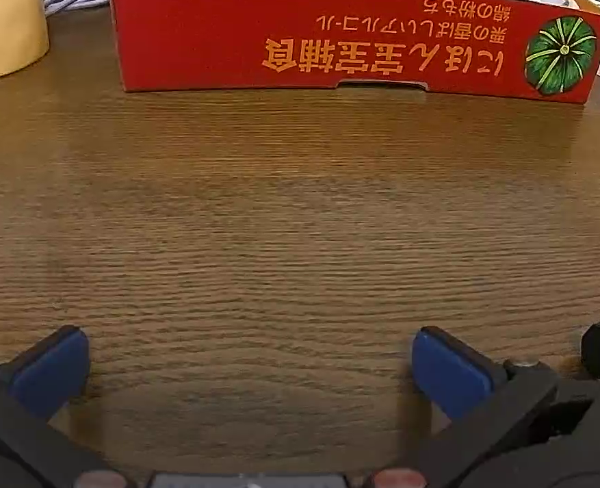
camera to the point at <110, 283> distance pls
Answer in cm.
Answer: 17.5 cm
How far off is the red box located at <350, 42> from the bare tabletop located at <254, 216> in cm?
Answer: 13.6 cm
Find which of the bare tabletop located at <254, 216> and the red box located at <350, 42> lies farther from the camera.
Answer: the red box
